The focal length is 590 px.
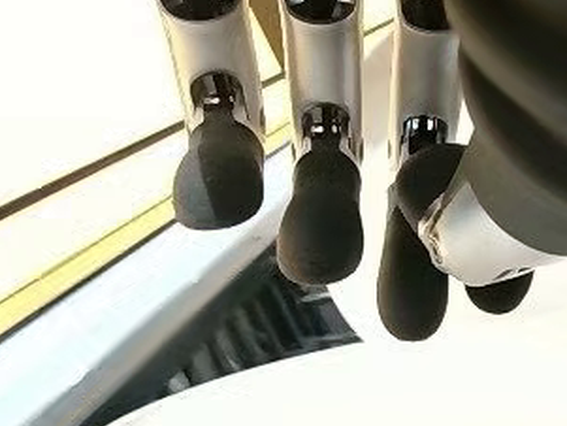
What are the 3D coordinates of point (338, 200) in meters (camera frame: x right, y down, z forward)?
(0.013, -0.003, 0.139)

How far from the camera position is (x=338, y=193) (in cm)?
14.0

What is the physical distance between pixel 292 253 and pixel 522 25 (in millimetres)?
86

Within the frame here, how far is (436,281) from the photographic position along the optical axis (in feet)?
0.47

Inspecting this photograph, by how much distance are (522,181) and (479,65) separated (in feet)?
0.06

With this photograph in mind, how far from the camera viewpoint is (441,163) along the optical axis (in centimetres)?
13.2

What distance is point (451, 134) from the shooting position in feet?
0.47

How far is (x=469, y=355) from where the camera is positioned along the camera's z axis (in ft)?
0.82

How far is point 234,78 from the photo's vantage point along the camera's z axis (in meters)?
0.14

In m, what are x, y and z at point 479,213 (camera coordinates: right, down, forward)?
(0.036, 0.000, 0.105)

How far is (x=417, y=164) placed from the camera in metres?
0.14

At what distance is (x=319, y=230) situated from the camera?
13.6 centimetres

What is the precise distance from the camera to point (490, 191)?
0.09 m

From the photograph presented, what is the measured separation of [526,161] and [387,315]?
0.282 ft

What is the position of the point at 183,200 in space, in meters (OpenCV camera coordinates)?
(-0.021, -0.003, 0.131)
